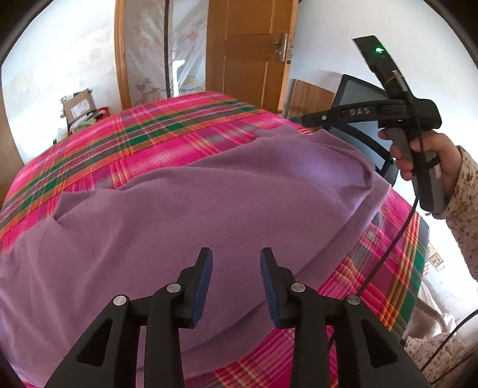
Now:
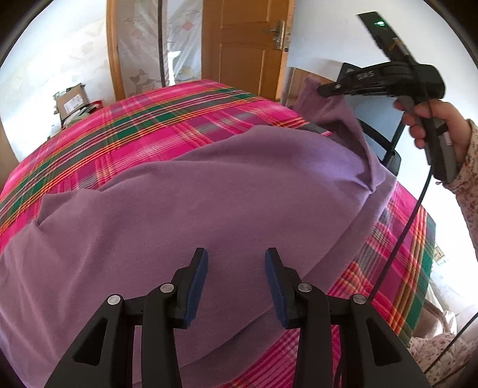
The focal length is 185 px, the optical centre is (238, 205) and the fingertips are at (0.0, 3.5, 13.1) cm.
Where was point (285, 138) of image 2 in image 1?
[285, 148]
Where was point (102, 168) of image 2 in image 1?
[117, 172]
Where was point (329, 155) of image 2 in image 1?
[324, 164]
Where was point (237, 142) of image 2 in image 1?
[241, 151]
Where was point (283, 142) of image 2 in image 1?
[283, 152]
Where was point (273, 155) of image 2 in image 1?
[275, 165]
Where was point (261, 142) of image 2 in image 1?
[263, 151]
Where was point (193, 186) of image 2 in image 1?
[202, 190]
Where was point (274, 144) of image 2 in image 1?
[275, 153]
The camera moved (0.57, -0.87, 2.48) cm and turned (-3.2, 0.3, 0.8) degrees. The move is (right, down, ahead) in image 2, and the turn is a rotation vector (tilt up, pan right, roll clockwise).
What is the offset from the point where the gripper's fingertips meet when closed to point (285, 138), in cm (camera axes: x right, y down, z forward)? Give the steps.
In image 1: (285, 148)
Lens distortion: small
Without the rotation = (285, 148) rotated by (3.2, -0.3, -0.8) degrees = (284, 136)
Shift in y = 136 - 138 = -2 px, too small to triangulate
Depth ~ 18.8 cm
Right of the camera ~ 5.2 cm
Down from the camera ~ -7.4 cm
Offset = (right, down, depth) - fingertips = (5.2, -7.4, 18.8) - (0.0, 3.5, 13.1) = (5.2, -10.9, 5.7) cm
Between the fingers? no
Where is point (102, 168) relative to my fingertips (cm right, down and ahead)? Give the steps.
In image 1: (117, 172)
Lens distortion: too large to triangulate
Depth ~ 20.5 cm
Right of the camera ~ -19.2 cm
Down from the camera ~ -5.2 cm
Offset = (right, down, depth) - fingertips = (-19.2, -5.2, 20.5) - (0.0, 3.5, 13.1) = (-19.2, -8.7, 7.4) cm
Between the fingers? no
